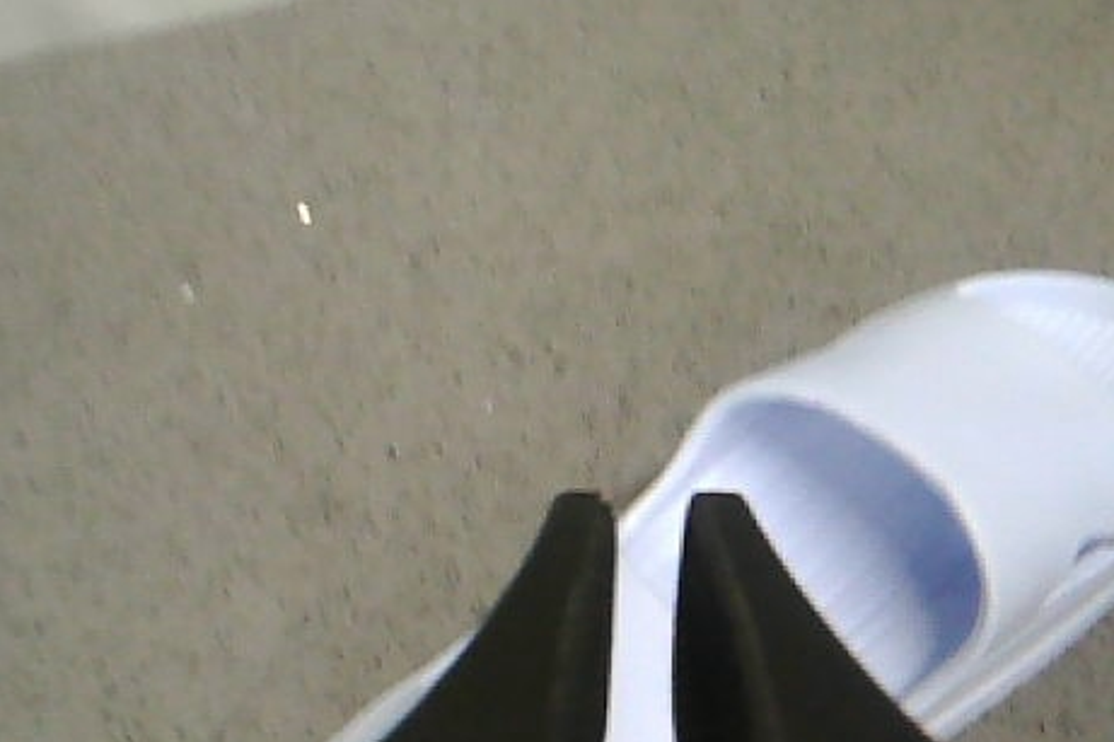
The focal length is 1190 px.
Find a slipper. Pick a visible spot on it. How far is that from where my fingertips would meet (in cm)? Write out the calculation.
Where the fingertips would meet: at (649, 578), depth ≈ 11.6 cm
Slipper: at (967, 474), depth ≈ 27.9 cm
Ahead = object depth − fingertip depth = 27.9 − 11.6 = 16.3 cm
Right of the fingertips ≈ 7.4 cm
Down from the fingertips ≈ 2.2 cm
Total distance = √(ahead² + right² + down²) = √(16.3² + 7.4² + 2.2²) = 18.0 cm
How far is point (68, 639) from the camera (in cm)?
31.4
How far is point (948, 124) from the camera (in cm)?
53.5
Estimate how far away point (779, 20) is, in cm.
56.8
